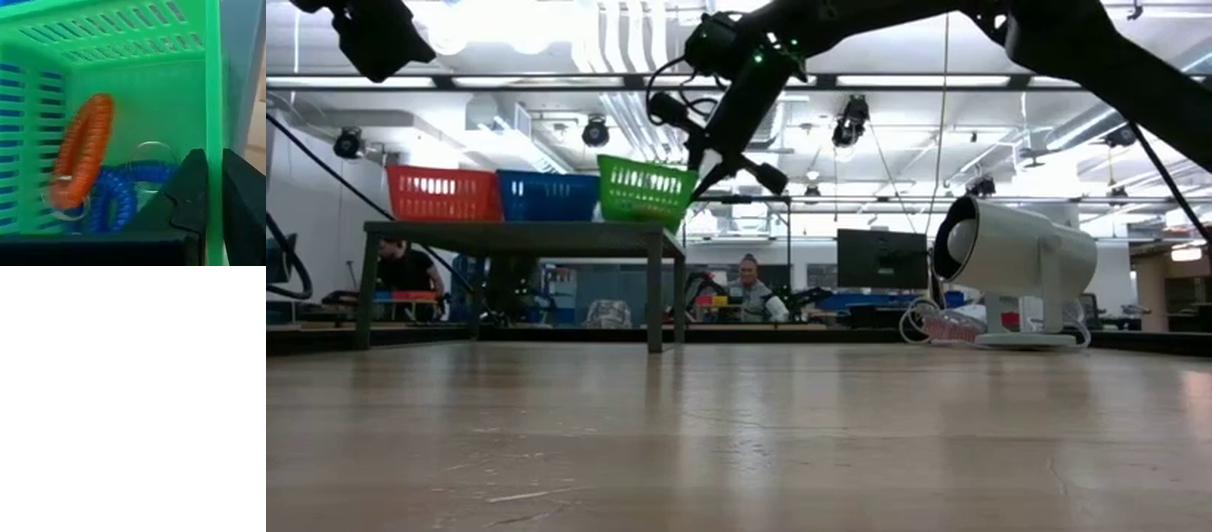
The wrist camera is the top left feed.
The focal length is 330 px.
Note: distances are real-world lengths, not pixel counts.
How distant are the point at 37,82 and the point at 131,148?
0.191 ft

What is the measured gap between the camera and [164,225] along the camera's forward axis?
62 millimetres

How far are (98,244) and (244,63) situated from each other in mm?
126

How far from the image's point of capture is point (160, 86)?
16.6cm

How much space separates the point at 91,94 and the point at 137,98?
2.7 cm

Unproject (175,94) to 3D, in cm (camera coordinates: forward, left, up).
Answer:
(16.2, -2.1, 1.9)

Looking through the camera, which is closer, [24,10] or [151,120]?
[24,10]

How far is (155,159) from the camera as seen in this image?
0.547 ft

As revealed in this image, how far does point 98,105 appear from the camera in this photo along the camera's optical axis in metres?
0.17

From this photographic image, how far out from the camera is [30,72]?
0.17 meters

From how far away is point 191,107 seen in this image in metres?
0.16

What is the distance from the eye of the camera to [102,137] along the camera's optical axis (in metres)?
0.17

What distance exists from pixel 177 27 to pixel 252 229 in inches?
3.65

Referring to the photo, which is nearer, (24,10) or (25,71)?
(24,10)

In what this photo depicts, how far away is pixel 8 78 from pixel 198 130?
0.09 m

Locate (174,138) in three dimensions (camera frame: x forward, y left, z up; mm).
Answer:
(162, -21, -3)

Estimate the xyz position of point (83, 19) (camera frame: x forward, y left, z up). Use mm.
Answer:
(138, 20, 47)

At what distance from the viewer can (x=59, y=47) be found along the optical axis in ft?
0.54

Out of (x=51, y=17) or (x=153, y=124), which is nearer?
(x=51, y=17)

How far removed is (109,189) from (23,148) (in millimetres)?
46

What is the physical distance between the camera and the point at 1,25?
0.15 m
